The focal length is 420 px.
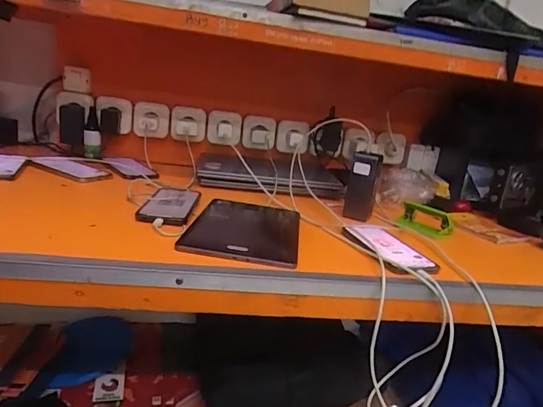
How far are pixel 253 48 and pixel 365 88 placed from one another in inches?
13.45

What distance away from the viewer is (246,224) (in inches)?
41.84

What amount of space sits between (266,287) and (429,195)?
0.623 meters

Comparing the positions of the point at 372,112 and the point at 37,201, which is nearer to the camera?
the point at 37,201

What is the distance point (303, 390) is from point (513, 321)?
482 mm

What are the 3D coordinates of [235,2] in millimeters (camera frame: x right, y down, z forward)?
(-83, -459, 961)

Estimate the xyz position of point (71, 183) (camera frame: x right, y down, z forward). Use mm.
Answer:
(-381, -38, 798)

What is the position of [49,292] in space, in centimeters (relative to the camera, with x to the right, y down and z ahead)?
(-25.1, 10.1, 47.5)

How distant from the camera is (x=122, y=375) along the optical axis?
1026 mm

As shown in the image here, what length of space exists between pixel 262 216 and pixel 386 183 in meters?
0.323

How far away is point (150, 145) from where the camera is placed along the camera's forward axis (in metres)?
1.046

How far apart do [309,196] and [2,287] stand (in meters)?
0.632

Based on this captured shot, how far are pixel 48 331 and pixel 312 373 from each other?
70.8 cm

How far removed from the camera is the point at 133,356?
1.081 meters

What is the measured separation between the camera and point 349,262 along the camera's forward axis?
2.087 feet

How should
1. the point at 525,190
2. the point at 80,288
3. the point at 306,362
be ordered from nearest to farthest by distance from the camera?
the point at 80,288, the point at 306,362, the point at 525,190

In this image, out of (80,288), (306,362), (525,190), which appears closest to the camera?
(80,288)

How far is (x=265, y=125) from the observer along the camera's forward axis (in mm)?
1049

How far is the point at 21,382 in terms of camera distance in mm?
935

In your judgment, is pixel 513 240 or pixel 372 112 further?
pixel 372 112

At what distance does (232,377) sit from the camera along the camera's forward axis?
0.945 metres

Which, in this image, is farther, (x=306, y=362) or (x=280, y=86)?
(x=280, y=86)

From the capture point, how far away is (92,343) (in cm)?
111.5
